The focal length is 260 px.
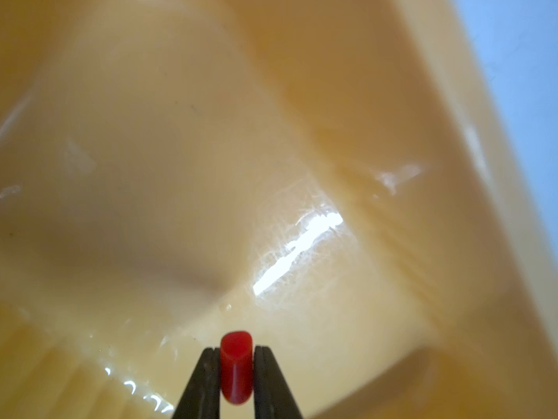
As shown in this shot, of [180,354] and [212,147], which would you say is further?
[180,354]

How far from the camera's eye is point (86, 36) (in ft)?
0.25

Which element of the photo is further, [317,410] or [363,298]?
[317,410]

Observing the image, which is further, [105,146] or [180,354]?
[180,354]

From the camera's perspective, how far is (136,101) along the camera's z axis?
8.4 cm

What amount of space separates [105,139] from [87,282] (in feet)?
0.20

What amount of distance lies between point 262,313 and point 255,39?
0.10m

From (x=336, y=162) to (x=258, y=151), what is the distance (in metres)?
0.03

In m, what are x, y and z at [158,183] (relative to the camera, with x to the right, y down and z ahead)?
(-0.046, -0.009, 0.095)

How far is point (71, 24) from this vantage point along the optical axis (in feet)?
0.24

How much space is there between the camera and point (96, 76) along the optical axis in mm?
80

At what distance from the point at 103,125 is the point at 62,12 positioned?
3.3cm

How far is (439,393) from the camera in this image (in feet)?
0.47

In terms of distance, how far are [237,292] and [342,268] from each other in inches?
1.87

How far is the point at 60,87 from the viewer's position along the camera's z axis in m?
0.08

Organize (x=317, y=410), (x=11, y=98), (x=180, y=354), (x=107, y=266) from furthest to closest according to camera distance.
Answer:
1. (x=317, y=410)
2. (x=180, y=354)
3. (x=107, y=266)
4. (x=11, y=98)

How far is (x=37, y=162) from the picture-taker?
0.277ft

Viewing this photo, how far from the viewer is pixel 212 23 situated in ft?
0.27

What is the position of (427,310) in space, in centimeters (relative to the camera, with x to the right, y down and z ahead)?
(6.8, 4.5, 13.7)

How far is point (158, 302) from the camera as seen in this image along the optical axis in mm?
113

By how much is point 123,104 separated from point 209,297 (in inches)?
3.21

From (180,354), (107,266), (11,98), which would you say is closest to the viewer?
(11,98)

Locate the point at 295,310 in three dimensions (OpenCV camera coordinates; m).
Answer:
(0.007, 0.044, 0.126)
